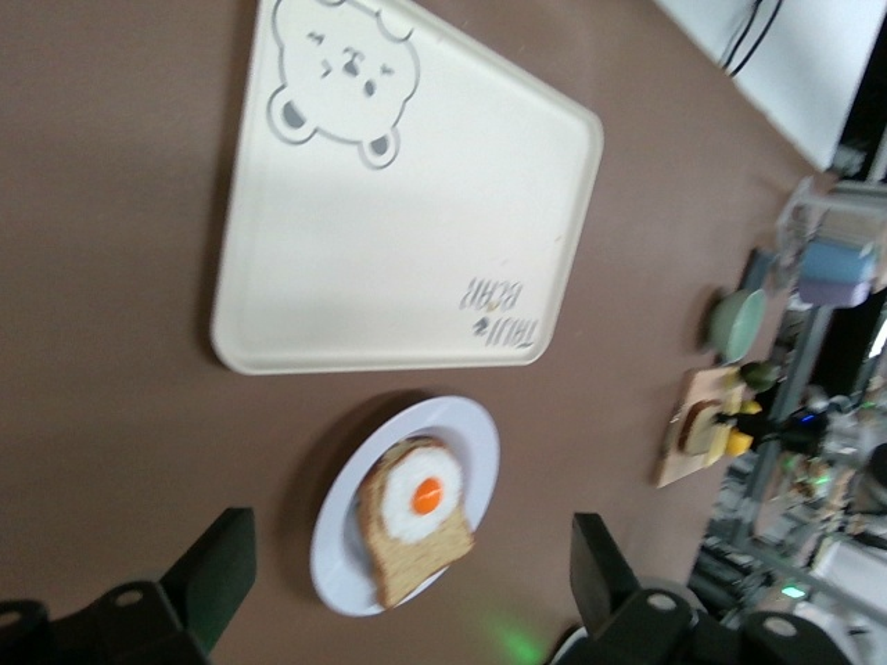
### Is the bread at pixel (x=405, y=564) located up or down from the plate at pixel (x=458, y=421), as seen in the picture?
down

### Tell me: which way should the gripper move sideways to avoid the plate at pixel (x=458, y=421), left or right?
left

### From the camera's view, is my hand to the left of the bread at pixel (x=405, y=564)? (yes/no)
no

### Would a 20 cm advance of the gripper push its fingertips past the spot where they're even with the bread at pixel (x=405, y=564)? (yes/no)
no

